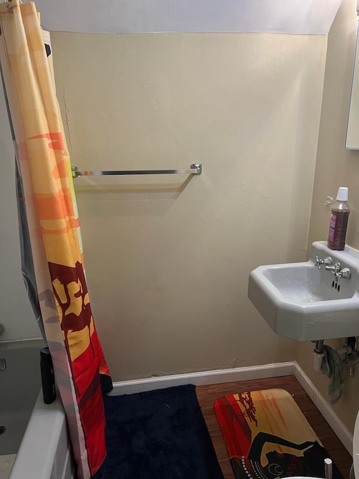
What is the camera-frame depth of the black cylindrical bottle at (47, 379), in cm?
129.7
